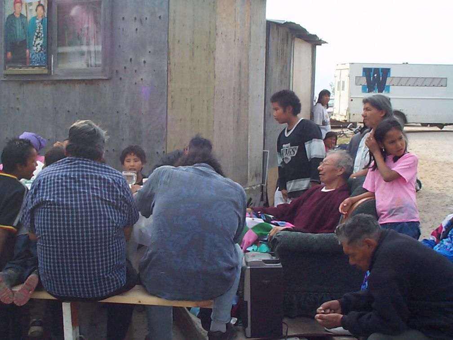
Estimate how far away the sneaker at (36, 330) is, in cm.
367.6
